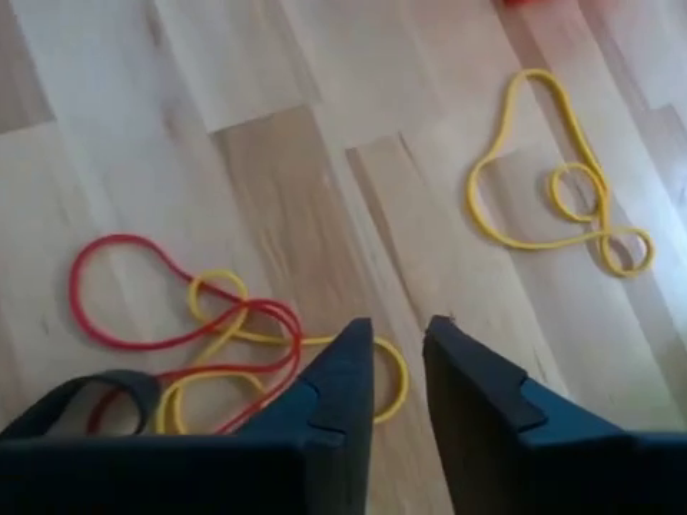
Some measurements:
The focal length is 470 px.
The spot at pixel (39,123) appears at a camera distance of 0.154 meters.
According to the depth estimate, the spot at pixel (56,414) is 0.139 meters from the camera.
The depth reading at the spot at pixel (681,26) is 0.221 meters.
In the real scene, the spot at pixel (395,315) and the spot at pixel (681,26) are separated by 0.208 meters, point to point.
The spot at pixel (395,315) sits 0.168 meters from the camera.
